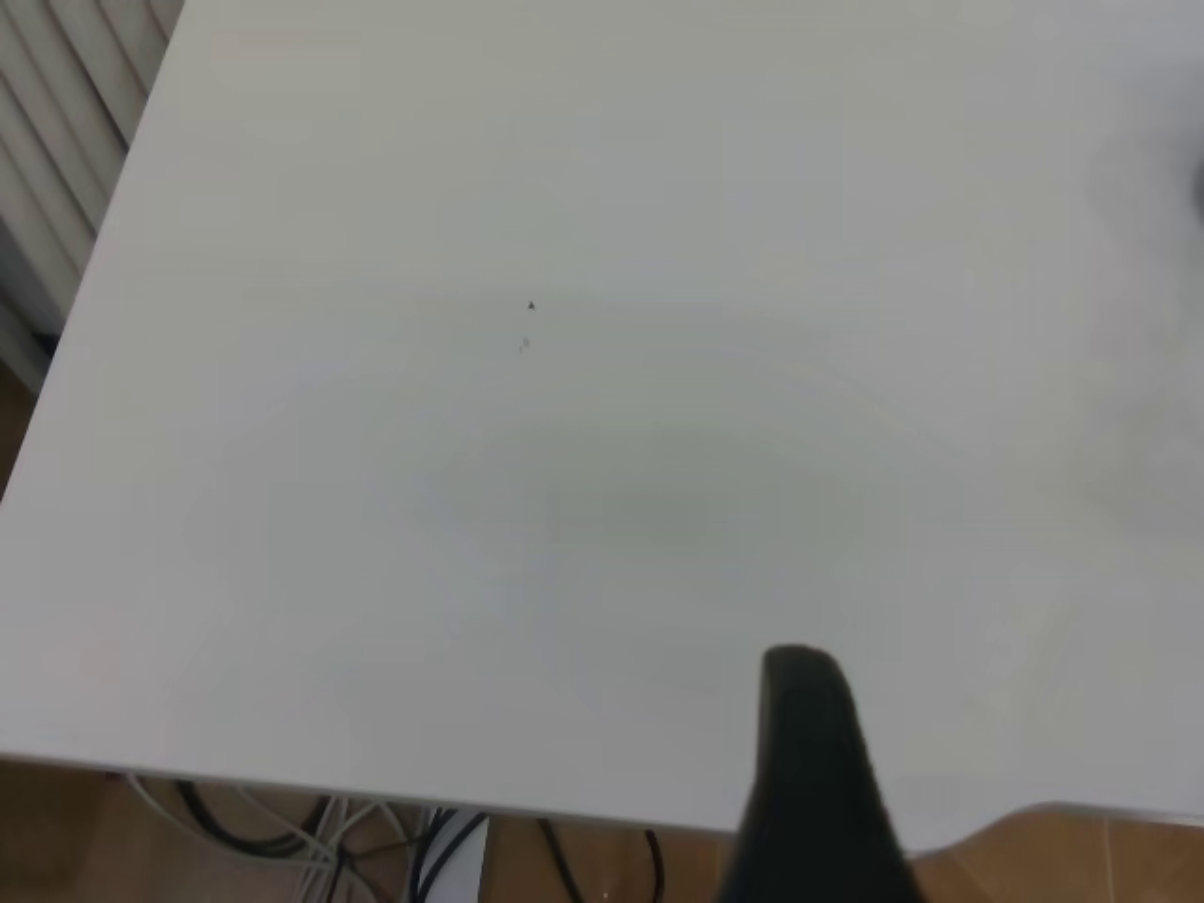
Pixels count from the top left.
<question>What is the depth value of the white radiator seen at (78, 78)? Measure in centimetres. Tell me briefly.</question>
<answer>Roughly 70.1 cm from the viewpoint.</answer>
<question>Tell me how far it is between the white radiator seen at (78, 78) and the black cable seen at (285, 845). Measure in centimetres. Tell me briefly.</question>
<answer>approx 80.2 cm</answer>
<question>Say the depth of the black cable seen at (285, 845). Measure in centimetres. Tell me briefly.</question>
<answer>Looks like 120.0 cm.</answer>
